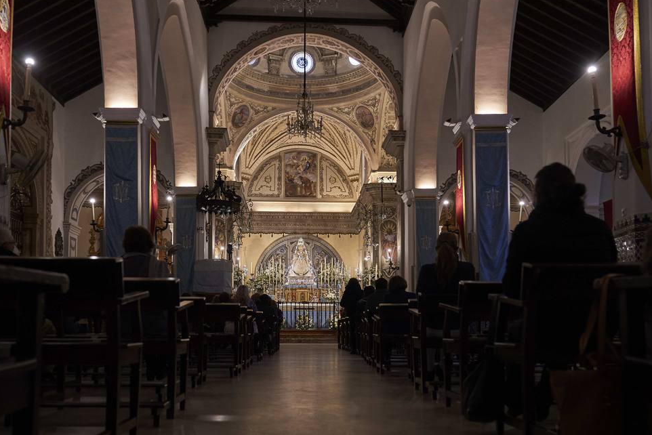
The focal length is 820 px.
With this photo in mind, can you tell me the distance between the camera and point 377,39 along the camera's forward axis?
651 inches

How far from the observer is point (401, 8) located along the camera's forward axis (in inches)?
630

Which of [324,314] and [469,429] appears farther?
[324,314]

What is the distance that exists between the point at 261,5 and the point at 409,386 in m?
11.4

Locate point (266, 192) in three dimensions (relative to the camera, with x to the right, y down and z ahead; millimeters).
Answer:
(-2247, -927, 30581)

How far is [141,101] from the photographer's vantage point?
384 inches

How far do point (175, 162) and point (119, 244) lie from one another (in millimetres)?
5995

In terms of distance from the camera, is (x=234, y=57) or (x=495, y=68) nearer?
(x=495, y=68)

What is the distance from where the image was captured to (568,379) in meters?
2.37

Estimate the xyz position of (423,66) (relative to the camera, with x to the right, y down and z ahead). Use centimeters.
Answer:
(167, -261, 1410)

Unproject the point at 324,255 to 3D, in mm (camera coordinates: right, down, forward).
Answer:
(-64, 1373, 29901)

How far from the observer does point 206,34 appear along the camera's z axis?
52.7 ft

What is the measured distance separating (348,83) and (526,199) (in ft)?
24.1

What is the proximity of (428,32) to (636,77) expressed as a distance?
323 inches

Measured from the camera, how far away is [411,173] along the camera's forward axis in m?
15.4

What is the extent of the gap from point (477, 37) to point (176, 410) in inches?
275

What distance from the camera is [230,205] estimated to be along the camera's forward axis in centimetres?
1500

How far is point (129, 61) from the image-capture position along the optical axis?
972 centimetres

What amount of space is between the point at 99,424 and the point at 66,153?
12267 millimetres

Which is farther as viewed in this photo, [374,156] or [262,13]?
[374,156]

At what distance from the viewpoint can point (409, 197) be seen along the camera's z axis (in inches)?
613

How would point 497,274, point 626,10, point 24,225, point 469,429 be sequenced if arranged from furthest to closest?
point 24,225, point 497,274, point 626,10, point 469,429

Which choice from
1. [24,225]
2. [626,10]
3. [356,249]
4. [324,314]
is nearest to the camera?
[626,10]
